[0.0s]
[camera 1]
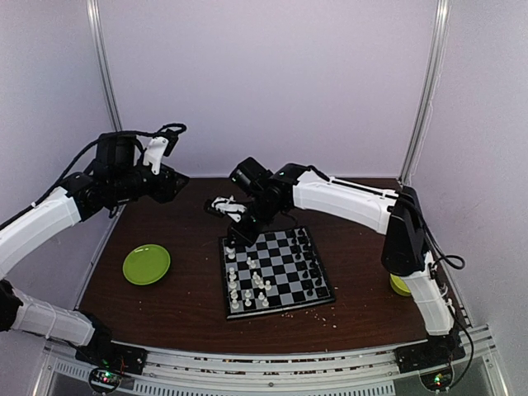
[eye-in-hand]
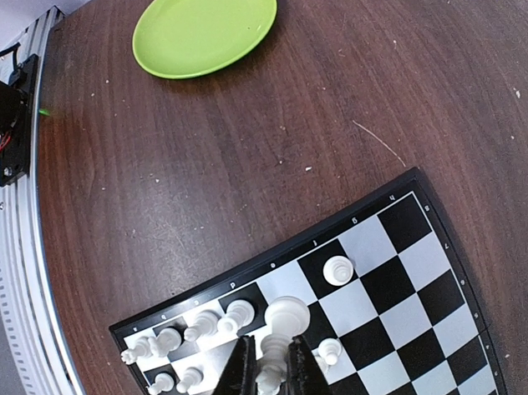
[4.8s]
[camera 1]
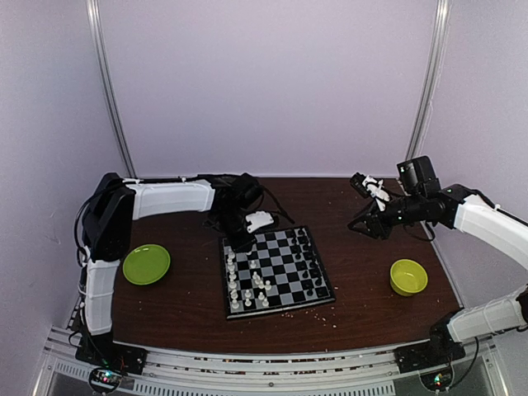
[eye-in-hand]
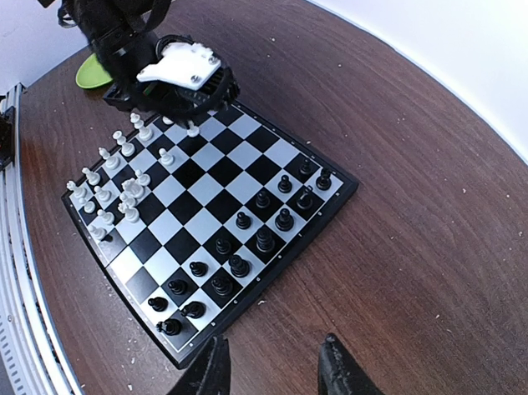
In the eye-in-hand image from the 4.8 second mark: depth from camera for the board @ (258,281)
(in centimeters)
Depth: 27.2 centimetres.
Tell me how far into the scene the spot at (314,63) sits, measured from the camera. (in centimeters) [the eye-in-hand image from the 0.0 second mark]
22.7 centimetres.
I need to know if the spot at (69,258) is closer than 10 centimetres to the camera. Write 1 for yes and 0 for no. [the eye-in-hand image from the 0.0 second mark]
0
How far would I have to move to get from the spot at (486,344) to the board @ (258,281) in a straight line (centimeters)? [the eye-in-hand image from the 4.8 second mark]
Close to 28.3 centimetres.
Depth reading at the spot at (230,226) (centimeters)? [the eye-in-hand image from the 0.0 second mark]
The depth is 21.5 centimetres.
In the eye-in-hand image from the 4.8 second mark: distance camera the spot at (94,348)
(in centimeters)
Looks like 25.8 centimetres.
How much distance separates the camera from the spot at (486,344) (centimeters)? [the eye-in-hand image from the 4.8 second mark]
Roughly 22.8 centimetres.
